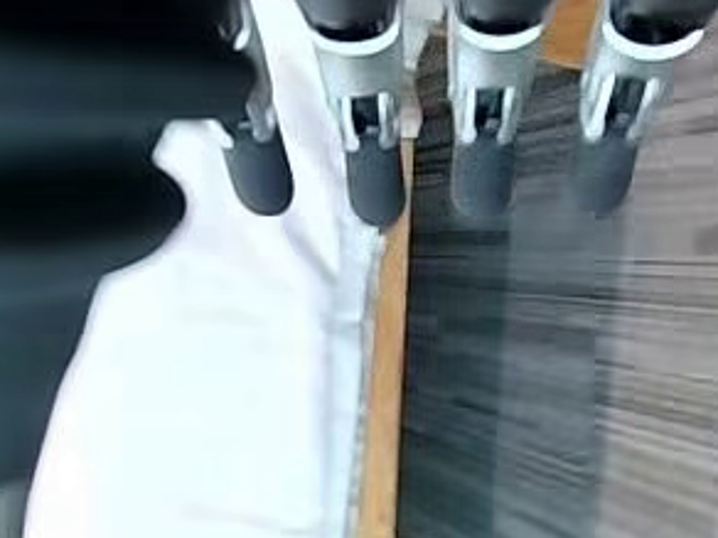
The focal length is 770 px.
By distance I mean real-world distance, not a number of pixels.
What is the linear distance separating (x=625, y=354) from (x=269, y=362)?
40.9 centimetres

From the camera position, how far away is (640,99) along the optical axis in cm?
12.6

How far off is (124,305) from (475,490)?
63.0 centimetres

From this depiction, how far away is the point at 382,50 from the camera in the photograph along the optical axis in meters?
0.130

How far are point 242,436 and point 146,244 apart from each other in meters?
0.549

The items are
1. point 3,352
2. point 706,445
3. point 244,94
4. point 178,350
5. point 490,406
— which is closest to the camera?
point 244,94

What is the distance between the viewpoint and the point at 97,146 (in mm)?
97

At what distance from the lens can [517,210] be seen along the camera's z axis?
98.3 cm

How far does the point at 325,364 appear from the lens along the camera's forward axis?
662mm

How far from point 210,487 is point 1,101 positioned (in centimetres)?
59.8

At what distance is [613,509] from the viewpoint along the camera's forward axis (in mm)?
836

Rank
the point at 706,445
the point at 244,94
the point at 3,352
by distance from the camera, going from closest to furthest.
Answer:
the point at 244,94, the point at 3,352, the point at 706,445

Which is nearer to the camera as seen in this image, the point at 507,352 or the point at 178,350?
the point at 178,350

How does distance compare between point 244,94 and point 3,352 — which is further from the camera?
point 3,352

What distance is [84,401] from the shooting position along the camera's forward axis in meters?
0.593

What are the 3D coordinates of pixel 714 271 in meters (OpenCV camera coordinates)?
(0.342, 0.003, 0.732)

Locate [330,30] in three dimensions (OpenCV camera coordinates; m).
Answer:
(-0.004, -0.037, 0.124)

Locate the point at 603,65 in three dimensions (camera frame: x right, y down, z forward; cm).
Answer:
(3.8, -3.1, 12.1)

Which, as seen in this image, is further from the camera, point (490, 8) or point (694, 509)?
point (694, 509)

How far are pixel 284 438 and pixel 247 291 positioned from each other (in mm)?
128

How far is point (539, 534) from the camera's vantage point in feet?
3.085

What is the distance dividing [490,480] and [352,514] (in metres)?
0.389

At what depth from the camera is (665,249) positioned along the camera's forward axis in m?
0.785
